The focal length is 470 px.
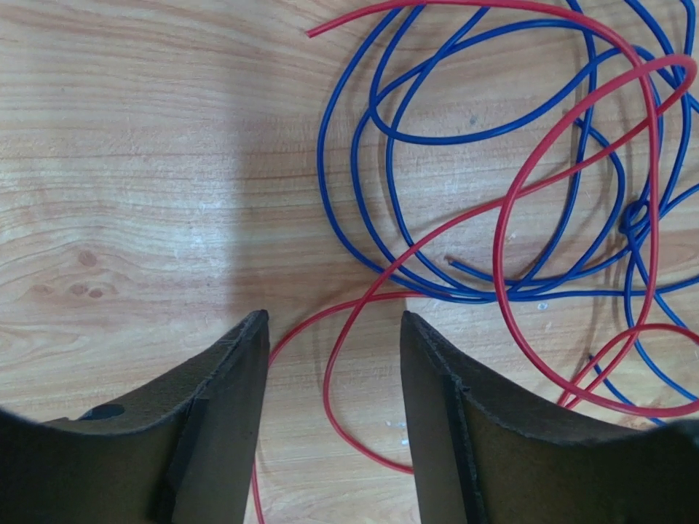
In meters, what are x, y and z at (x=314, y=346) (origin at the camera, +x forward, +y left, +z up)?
(0.157, 0.012, -0.028)

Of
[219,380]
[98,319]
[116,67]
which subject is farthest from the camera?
[98,319]

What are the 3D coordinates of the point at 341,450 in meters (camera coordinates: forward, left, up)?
(0.169, 0.003, -0.068)

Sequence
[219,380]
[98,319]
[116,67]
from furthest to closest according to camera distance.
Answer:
[98,319], [116,67], [219,380]

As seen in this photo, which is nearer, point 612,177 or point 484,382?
point 484,382

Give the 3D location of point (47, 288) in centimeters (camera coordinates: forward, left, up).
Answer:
(14.5, 9.5, -0.8)

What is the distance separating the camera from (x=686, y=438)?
3.3 centimetres

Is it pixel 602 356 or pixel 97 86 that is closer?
pixel 97 86

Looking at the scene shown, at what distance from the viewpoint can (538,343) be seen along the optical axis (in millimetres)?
162

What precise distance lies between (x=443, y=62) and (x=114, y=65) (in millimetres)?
92

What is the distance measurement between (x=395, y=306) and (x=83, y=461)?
0.386 ft

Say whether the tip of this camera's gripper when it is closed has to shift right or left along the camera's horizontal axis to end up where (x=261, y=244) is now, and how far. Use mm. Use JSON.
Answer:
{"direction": "left", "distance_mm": 22}

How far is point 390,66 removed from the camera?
0.438ft

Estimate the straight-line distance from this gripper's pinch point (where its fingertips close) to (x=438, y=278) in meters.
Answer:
0.037

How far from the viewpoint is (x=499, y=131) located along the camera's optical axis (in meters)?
0.138

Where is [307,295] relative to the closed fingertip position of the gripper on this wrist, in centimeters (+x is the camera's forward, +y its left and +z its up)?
(0.2, 0.9, 1.0)

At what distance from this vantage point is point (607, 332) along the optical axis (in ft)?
0.532

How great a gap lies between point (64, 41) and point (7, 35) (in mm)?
15

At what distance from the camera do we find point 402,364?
145 millimetres

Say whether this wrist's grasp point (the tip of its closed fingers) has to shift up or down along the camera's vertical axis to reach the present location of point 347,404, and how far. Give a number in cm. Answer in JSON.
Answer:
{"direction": "down", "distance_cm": 2.9}

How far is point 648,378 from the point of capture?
16.9 centimetres

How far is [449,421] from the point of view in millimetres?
85

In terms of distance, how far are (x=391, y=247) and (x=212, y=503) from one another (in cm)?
9.0

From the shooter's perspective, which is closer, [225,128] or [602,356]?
[225,128]

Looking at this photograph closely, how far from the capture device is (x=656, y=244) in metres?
0.146

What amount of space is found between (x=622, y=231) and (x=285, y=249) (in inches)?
4.17

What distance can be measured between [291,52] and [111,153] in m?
0.059
